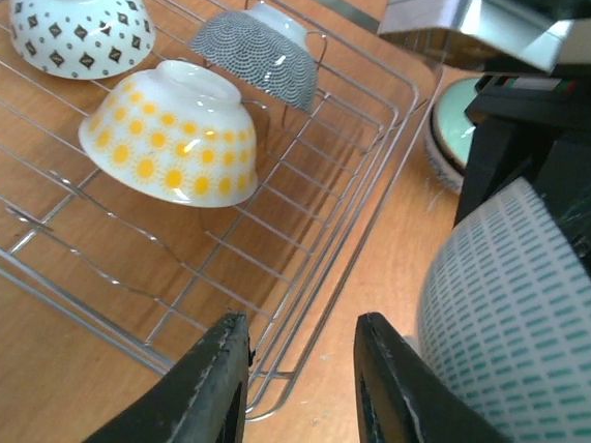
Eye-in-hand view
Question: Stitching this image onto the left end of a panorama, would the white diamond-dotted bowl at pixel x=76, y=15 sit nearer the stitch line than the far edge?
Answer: no

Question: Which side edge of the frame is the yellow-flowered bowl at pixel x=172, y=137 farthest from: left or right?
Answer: right

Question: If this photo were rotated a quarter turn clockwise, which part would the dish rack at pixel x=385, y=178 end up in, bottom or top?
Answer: bottom

